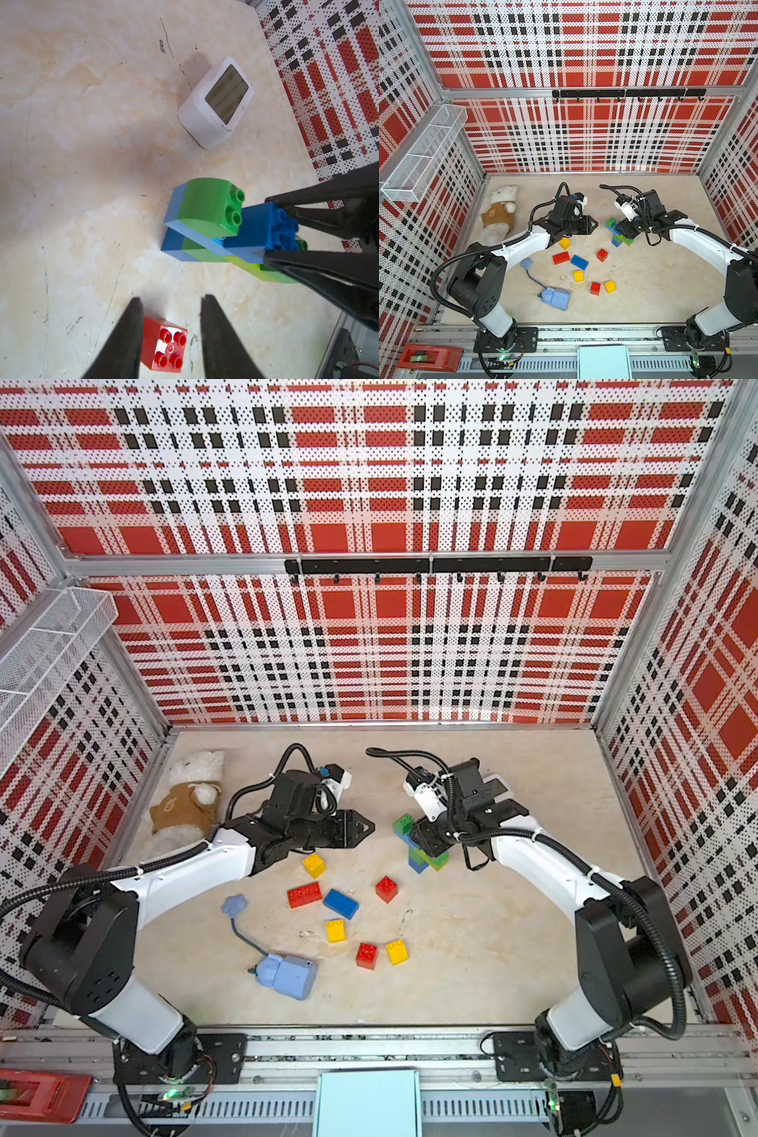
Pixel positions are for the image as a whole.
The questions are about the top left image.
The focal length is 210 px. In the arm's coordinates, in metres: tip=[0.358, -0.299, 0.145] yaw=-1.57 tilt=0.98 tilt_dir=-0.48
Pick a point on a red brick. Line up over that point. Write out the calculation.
Red brick: at (165, 348)
Spot straight below the gripper: (92, 290)
Offset right in the image ≈ 0.058 m
Offset up in the image ≈ -0.043 m
Image right, in the arm's axes = (cos(yaw), sin(yaw)) = (cos(-1.57), sin(-1.57)) = (0.001, -1.000)
Image up, in the arm's axes = (-sin(yaw), cos(yaw)) = (1.000, 0.001)
Move = offset right × image right + offset up × image up = 0.058 × (0.001, -1.000) + (-0.043) × (1.000, 0.001) = (-0.043, -0.058) m
Target = tip + move = (0.358, -0.299) + (-0.043, -0.058) = (0.315, -0.357) m
Length of the move = √((-0.043)² + (-0.058)²) = 0.072 m
Lined up to begin with (within 0.02 m)? 0.072 ≥ 0.02, so no
